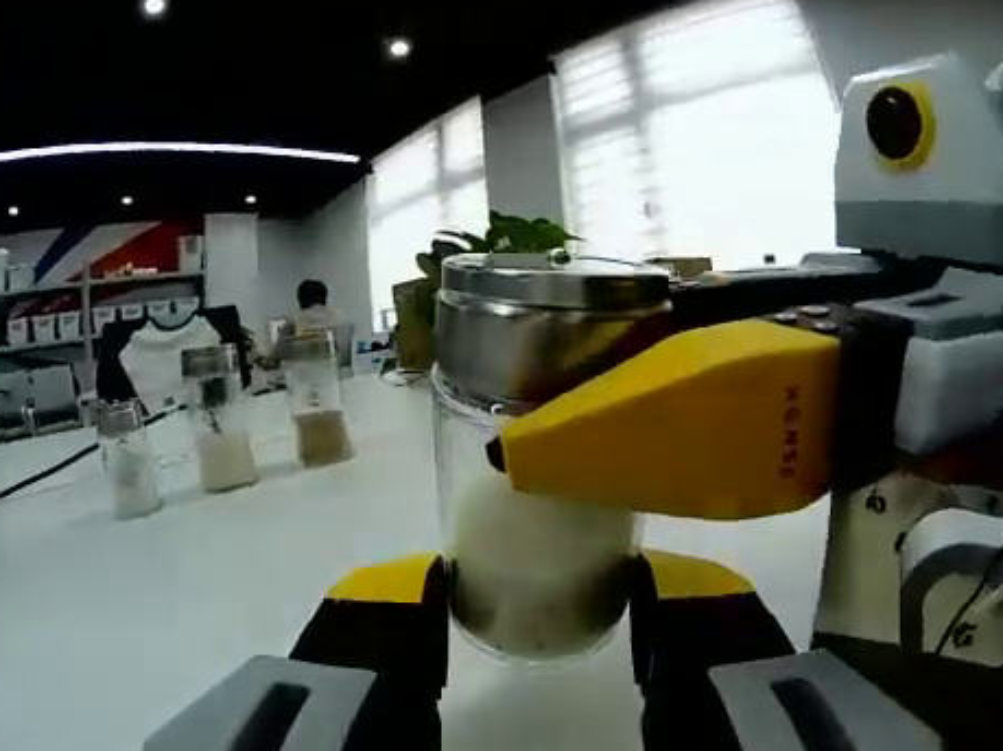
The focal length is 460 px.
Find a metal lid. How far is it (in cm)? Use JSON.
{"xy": [540, 280], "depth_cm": 7.2}
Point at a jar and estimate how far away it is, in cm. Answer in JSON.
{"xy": [215, 402], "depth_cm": 29.7}
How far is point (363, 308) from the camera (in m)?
4.309
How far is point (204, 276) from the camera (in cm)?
383.5
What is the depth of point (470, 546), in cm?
8.9
